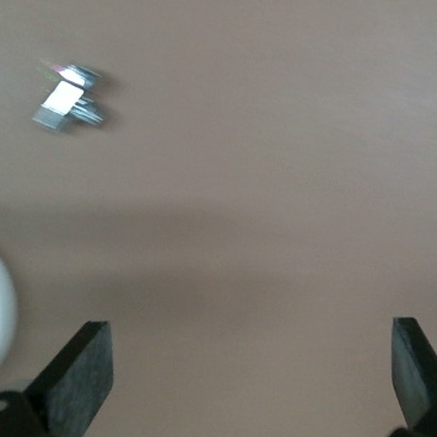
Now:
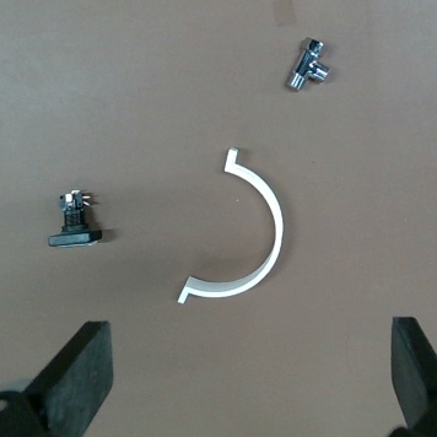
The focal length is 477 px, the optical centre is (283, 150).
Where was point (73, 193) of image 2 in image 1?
out of view
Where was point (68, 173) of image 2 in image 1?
out of view
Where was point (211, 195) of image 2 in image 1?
out of view
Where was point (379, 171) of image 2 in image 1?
[147, 261]
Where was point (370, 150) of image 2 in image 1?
[138, 230]
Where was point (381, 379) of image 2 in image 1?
out of view
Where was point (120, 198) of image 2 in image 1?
out of view
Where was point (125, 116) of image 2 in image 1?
out of view
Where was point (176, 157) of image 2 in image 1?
out of view
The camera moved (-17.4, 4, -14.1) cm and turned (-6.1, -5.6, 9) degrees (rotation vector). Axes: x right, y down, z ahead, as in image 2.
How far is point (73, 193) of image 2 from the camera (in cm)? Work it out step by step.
Same point in image 1: out of view, so can't triangulate
Estimated depth ≈ 55.9 cm
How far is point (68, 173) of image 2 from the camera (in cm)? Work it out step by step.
Same point in image 1: out of view, so can't triangulate
Estimated depth ≈ 56.8 cm
